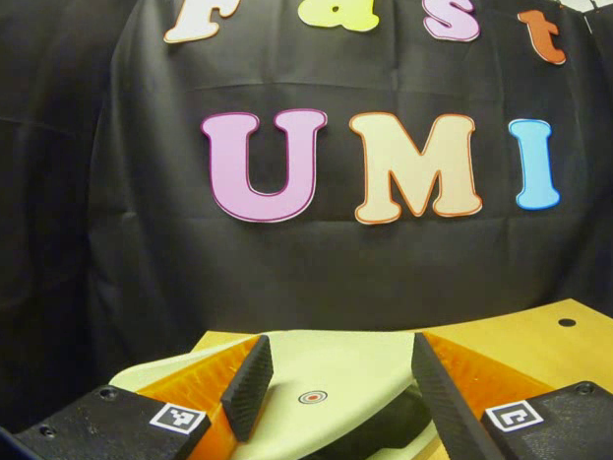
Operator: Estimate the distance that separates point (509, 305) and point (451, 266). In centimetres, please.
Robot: 27.2
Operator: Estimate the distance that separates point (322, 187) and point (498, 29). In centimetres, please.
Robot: 81.9
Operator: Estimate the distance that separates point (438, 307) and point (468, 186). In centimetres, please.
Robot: 37.7
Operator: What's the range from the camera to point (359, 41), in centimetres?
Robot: 67.6
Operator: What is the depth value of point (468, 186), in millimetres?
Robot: 712
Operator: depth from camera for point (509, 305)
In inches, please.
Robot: 30.1
